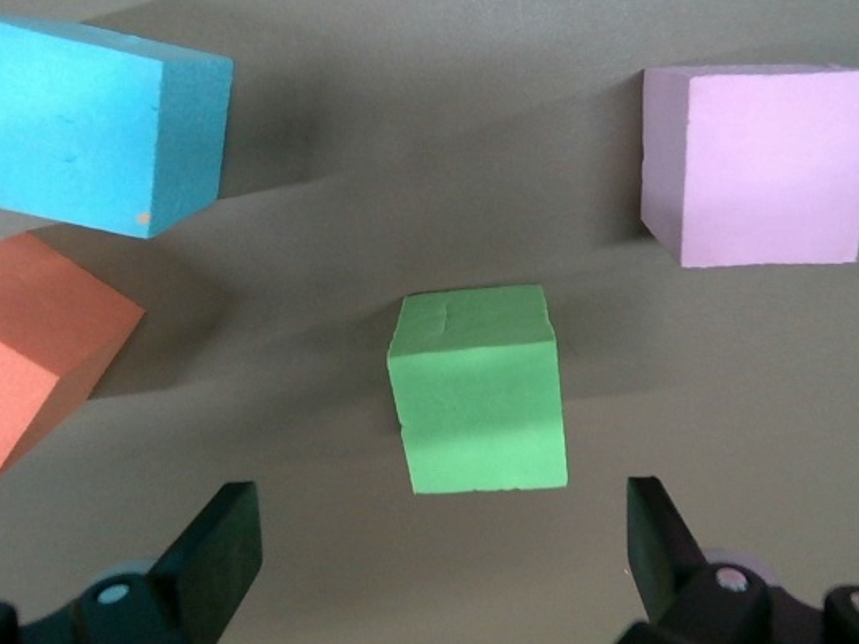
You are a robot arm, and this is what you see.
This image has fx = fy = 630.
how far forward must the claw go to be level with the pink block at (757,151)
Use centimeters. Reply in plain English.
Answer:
The forward distance from the fingertips along the approach axis to the pink block at (757,151) is 4.0 cm.
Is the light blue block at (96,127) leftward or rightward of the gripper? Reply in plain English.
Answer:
In this image, the light blue block at (96,127) sits on the gripper's left.
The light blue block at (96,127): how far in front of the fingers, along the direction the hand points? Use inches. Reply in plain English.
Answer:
The approach-axis offset between the TCP and the light blue block at (96,127) is 1.7 in.
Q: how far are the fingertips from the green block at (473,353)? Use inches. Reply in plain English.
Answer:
Distance from the claw tips to the green block at (473,353) is estimated at 2.4 in.
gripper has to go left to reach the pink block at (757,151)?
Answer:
no
